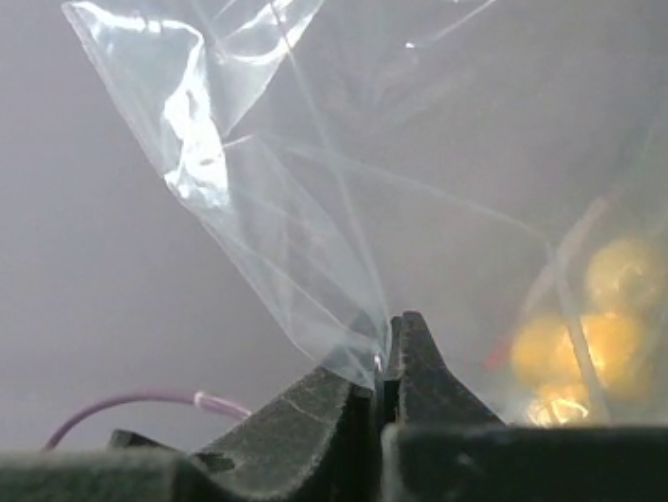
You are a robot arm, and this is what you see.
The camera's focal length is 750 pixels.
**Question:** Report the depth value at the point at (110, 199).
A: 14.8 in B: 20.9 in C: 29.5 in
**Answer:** C: 29.5 in

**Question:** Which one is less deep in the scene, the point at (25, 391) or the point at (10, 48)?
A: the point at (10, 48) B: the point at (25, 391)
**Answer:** A: the point at (10, 48)

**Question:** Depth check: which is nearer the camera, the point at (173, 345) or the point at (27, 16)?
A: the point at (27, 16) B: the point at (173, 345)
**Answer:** A: the point at (27, 16)

